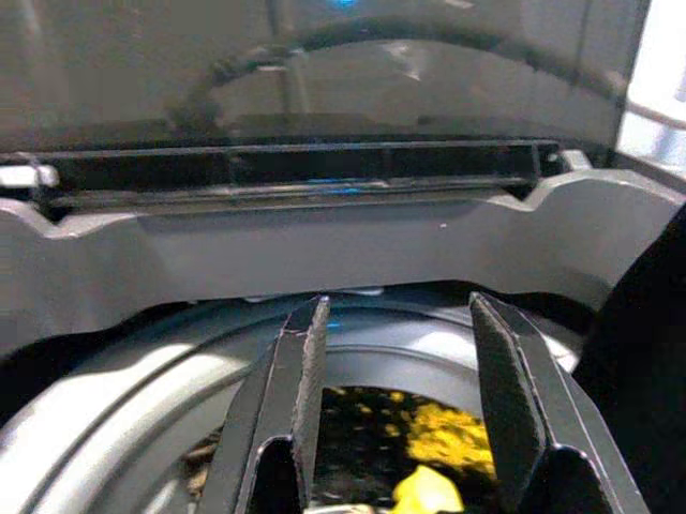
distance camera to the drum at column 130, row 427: 288 millimetres
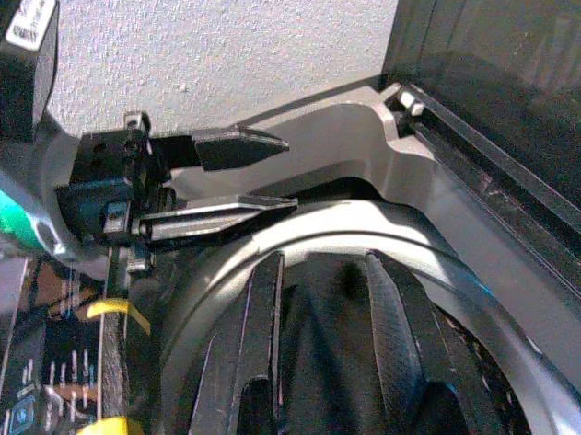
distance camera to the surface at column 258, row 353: 71 millimetres
